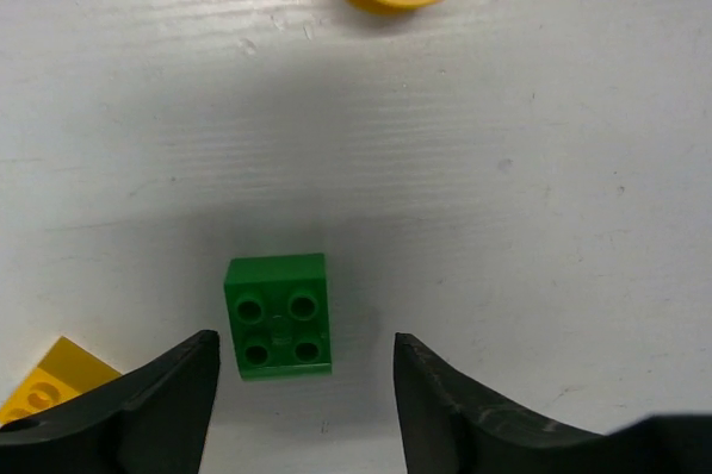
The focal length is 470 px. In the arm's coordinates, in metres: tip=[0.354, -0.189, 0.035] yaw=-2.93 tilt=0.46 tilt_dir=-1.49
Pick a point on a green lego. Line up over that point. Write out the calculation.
Green lego: pixel (276, 294)
Going straight down, the gripper lands at: (304, 342)
Gap right in the picture ≈ -0.008 m
Gap up in the picture ≈ 0.017 m
Picture right, in the arm's axes = (cos(yaw), sin(yaw)) = (cos(-2.93), sin(-2.93)) = (-0.978, -0.210)
Picture up, in the arm's axes = (-sin(yaw), cos(yaw)) = (0.210, -0.978)
Move = gap right * picture right + gap up * picture up = -0.008 * (-0.978, -0.210) + 0.017 * (0.210, -0.978) = (0.011, -0.015) m
New position = tip + move = (0.354, -0.189) + (0.011, -0.015) = (0.365, -0.204) m
Distance to move = sqrt(0.011^2 + (-0.015)^2) = 0.019 m
Lined up already (within 0.02 m)? 0.019 < 0.02, so yes
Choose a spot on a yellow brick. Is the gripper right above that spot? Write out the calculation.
Yellow brick: pixel (69, 372)
Going straight down, the gripper lands at: (304, 342)
Gap right in the picture ≈ -0.082 m
Gap up in the picture ≈ -0.016 m
Picture right, in the arm's axes = (cos(yaw), sin(yaw)) = (cos(-2.93), sin(-2.93)) = (-0.978, -0.210)
Picture up, in the arm's axes = (-sin(yaw), cos(yaw)) = (0.210, -0.978)
Move = gap right * picture right + gap up * picture up = -0.082 * (-0.978, -0.210) + (-0.016) * (0.210, -0.978) = (0.077, 0.033) m
New position = tip + move = (0.354, -0.189) + (0.077, 0.033) = (0.431, -0.156) m
Distance to move = sqrt(0.077^2 + 0.033^2) = 0.084 m
Lined up (within 0.02 m)? 0.084 >= 0.02, so no
